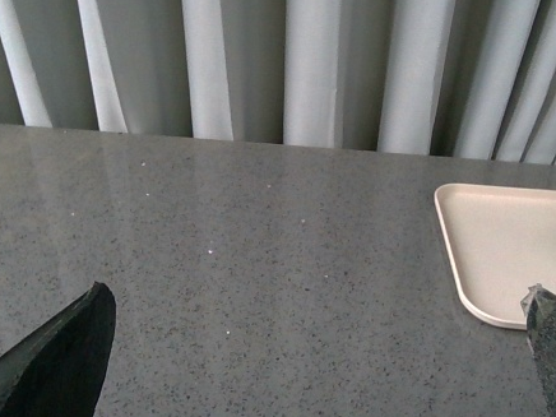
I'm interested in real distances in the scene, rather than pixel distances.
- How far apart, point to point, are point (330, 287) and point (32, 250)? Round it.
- 0.29 m
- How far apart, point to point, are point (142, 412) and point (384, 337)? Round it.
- 0.19 m
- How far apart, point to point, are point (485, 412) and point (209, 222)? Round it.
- 0.31 m
